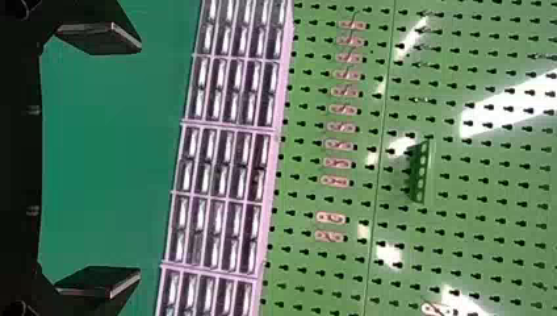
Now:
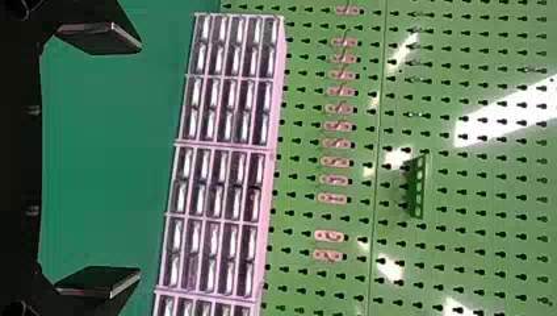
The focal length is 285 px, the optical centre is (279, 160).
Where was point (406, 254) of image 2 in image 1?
[406, 238]
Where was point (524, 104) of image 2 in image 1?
[532, 92]
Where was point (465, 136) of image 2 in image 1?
[470, 122]
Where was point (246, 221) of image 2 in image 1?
[250, 201]
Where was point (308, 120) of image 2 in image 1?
[313, 103]
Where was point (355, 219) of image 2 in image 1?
[357, 202]
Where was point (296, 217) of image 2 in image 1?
[299, 199]
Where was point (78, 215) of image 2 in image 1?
[88, 187]
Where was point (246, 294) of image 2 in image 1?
[249, 271]
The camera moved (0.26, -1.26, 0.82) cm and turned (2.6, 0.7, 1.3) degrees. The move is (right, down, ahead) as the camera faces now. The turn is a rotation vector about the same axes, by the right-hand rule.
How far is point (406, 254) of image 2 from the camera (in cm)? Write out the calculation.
Match in image 1: (406, 238)
Lens distortion: small
Without the rotation = (406, 238) rotated by (-2.6, -0.7, -1.3) degrees = (405, 249)
Disparity in y = 249 - 254 = -5 px, too small to triangulate
Estimated depth ≈ 69.8 cm
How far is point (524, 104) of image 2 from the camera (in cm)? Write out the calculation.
Match in image 1: (532, 92)
Lens distortion: small
Without the rotation = (532, 92) rotated by (-2.6, -0.7, -1.3) degrees = (522, 101)
Disparity in y = 101 - 104 = -3 px, too small to triangulate
Estimated depth ≈ 70.5 cm
